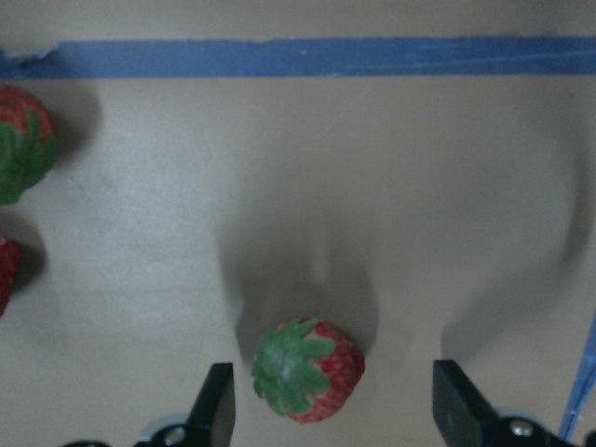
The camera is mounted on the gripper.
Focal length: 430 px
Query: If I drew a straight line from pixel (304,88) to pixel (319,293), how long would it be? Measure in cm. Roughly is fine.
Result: 7 cm
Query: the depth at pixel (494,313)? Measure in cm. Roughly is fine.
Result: 15 cm
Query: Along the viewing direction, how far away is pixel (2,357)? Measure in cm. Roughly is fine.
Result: 16 cm
